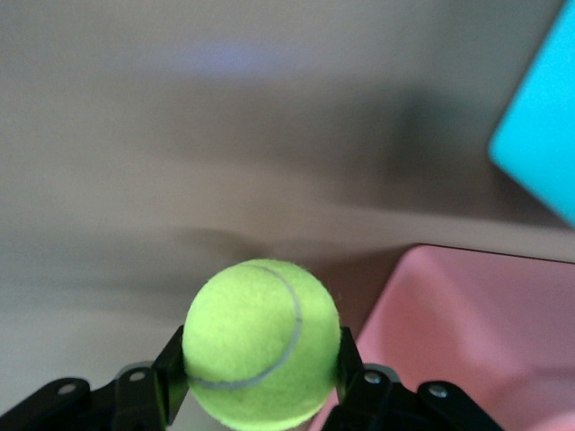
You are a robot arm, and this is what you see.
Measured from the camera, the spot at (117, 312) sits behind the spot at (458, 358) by 2.4 centimeters.
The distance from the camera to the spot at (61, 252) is 14.4 centimeters.
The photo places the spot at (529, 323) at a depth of 13.9 centimeters.
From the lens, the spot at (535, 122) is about 14.0 centimeters away.
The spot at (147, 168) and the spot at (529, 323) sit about 16.3 centimeters from each other.
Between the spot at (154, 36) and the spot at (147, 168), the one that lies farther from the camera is the spot at (147, 168).
